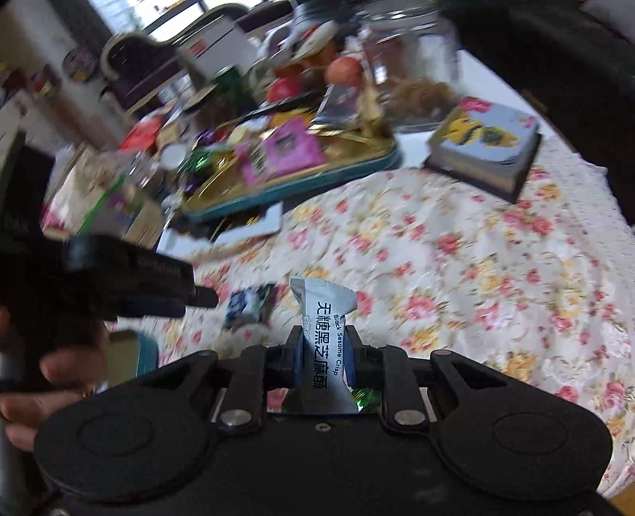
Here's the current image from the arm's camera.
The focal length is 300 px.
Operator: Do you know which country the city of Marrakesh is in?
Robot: Marrakesh is in Morocco.
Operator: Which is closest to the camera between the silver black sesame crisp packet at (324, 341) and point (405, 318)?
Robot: the silver black sesame crisp packet at (324, 341)
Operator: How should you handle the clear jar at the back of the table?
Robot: Grip it gently but securely and keep it upright, since it may be breakable.
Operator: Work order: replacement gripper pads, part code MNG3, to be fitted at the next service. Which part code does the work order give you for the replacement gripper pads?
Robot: MNG3
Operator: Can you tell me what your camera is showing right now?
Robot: A black gripper is in front of a small, pale packet with Chinese writing, with a cluttered table covered in a floral cloth behind it and part of a hand at the left.
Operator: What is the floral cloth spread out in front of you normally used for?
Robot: Covering and protecting a table
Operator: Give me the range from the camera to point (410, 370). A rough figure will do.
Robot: 3 in
